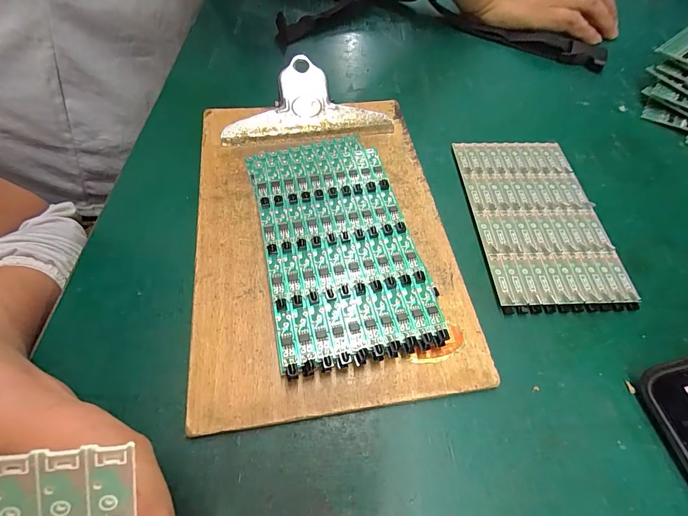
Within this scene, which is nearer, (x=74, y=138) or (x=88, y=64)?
(x=88, y=64)

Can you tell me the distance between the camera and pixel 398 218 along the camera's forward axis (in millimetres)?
197

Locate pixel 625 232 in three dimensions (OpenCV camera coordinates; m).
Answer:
(0.182, -0.017, 0.223)

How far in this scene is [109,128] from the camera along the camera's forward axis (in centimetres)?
36.9

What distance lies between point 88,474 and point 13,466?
0.01 m

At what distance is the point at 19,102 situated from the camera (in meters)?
0.31

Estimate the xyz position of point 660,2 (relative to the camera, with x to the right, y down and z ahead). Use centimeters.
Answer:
(37.7, -30.4, 41.0)

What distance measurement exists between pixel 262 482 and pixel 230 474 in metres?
0.01

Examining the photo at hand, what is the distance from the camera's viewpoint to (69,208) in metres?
0.31

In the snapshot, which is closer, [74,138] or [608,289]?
[608,289]

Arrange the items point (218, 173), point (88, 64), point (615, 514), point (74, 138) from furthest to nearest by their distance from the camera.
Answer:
point (74, 138)
point (88, 64)
point (218, 173)
point (615, 514)

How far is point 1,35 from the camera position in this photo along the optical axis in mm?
271

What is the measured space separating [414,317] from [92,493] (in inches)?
5.20

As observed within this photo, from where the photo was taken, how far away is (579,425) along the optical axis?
16.2 cm

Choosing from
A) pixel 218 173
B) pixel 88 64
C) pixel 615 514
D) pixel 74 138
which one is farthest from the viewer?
pixel 74 138

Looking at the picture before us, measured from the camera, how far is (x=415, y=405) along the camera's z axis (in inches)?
6.45

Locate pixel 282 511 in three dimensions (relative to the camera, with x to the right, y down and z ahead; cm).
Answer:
(-2.5, 10.3, 13.9)

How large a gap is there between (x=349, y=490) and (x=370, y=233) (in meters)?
0.12

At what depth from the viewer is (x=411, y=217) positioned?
215 mm

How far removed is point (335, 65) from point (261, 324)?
24.7cm

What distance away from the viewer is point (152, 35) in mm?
339

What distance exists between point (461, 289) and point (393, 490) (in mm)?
102

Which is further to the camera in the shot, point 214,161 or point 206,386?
point 214,161
